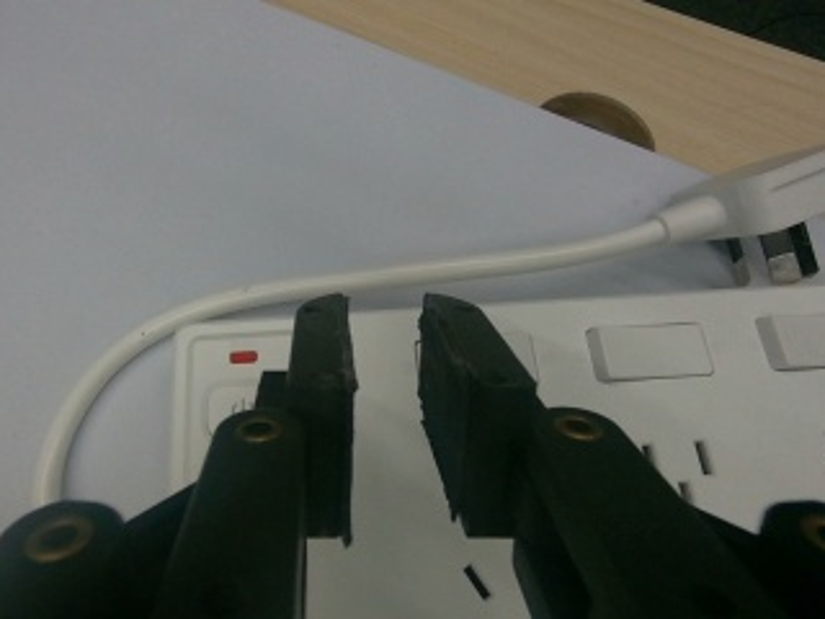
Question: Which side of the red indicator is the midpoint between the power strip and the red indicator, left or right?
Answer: right

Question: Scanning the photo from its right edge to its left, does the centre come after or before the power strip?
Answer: after

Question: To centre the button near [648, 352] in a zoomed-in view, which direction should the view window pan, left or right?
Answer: right

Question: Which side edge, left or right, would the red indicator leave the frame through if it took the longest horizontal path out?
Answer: right

